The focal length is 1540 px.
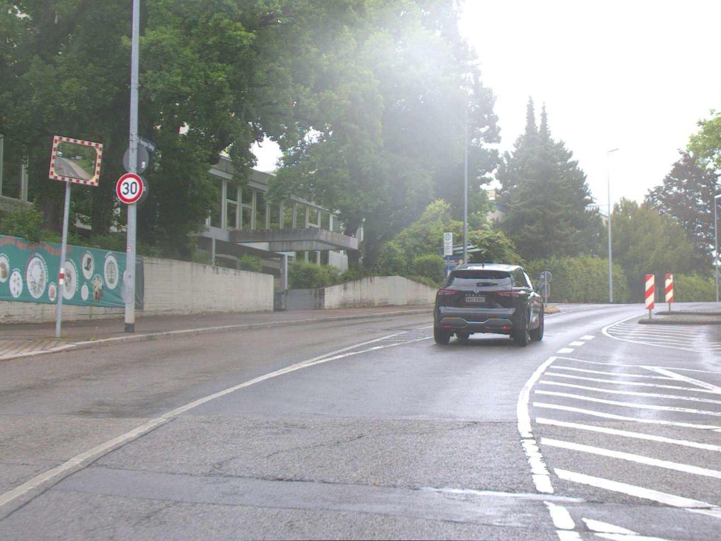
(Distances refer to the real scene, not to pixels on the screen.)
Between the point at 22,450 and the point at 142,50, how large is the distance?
2482 cm

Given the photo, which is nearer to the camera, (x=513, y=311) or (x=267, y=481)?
(x=267, y=481)

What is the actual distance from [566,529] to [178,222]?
37.0 metres

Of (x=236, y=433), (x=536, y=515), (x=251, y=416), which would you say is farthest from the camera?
(x=251, y=416)

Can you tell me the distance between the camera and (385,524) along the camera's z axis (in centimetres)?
864

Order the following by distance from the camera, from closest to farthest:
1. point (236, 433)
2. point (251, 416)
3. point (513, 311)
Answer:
1. point (236, 433)
2. point (251, 416)
3. point (513, 311)

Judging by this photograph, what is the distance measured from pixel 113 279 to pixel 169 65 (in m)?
7.30

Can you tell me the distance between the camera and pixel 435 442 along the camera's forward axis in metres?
12.5

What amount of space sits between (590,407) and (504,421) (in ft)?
5.38

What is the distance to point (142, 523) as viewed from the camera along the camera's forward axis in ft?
28.9

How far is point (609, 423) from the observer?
1441cm

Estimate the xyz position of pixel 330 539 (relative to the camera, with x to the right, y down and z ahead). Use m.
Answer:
(-0.16, 1.42, 8.23)

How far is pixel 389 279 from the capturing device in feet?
212

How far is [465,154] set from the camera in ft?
204

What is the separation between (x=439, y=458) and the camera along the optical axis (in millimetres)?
11641

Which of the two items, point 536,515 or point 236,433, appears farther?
point 236,433

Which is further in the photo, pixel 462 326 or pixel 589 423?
pixel 462 326

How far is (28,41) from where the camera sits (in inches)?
1363

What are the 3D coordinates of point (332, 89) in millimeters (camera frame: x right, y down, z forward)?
(-735, -4691, 40428)

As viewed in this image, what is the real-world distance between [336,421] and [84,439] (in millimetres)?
2601

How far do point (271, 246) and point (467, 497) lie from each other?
47.0 meters

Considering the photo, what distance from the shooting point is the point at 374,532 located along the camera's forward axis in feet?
27.2

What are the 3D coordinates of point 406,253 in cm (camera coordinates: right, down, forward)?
(231, -88, 7817)
